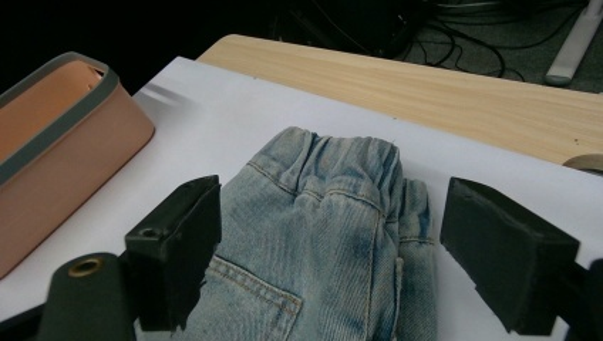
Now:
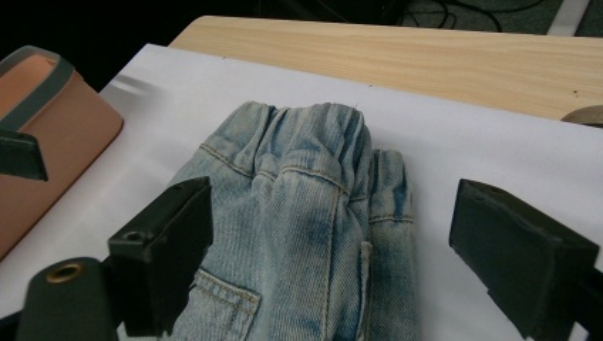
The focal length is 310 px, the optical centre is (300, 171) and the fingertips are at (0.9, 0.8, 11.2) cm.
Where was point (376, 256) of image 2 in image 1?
[402, 271]
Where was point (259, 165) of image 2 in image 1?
[303, 185]
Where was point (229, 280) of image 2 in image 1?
[274, 284]
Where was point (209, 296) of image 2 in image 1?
[256, 296]
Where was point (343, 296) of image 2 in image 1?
[382, 302]
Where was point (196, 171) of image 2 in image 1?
[246, 185]
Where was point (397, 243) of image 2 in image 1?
[421, 261]
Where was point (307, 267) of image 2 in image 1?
[353, 276]
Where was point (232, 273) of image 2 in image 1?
[277, 278]
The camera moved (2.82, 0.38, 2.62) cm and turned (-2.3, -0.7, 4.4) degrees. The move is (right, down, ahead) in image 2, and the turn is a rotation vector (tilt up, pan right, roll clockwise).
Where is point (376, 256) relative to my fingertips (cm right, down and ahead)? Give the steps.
Same point in image 1: (402, 271)
Lens distortion: small
Without the rotation = (402, 271) rotated by (2.3, 0.7, -4.4) degrees = (412, 250)
Parallax in x = 412 − 376 = 36 px
Pixels from centre = 412 − 300 = 112 px
Depth = (focal length × move right − pixels from centre × move ahead) / parallax = (310 × 2.82 − 112 × 2.62) / 36 = (874.2 − 293.44) / 36 = 580.76 / 36 = 16.1 cm
Right of the camera = (x − centre x) × depth / focal length = (376 − 300) × 16.1 / 310 = 3.9 cm
Down from the camera = (y − centre y) × depth / focal length = (256 − 171) × 16.1 / 310 = 4.4 cm
From the fingertips = (right, down, depth) − fingertips = (3.9, 4.4, 16.1) − (0.9, 0.8, 11.2) = (3.0, 3.6, 4.9) cm
Between the fingers? no
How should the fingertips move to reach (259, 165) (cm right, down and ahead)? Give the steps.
Same point in image 1: (303, 185)
Lens distortion: small
Without the rotation = (303, 185) rotated by (2.3, 0.7, -4.4) degrees = (307, 172)
Parallax in x = 307 − 259 = 48 px
Pixels from centre = 307 − 300 = 7 px
Depth = (focal length × move right − pixels from centre × move ahead) / parallax = (310 × 2.82 − 7 × 2.62) / 48 = (874.2 − 18.34) / 48 = 855.86 / 48 = 17.8 cm
Right of the camera = (x − centre x) × depth / focal length = (259 − 300) × 17.8 / 310 = -2.4 cm
Down from the camera = (y − centre y) × depth / focal length = (165 − 171) × 17.8 / 310 = -0.3 cm
From the fingertips = (right, down, depth) − fingertips = (-2.4, -0.3, 17.8) − (0.9, 0.8, 11.2) = (-3.3, -1.1, 6.6) cm
Between the fingers? no
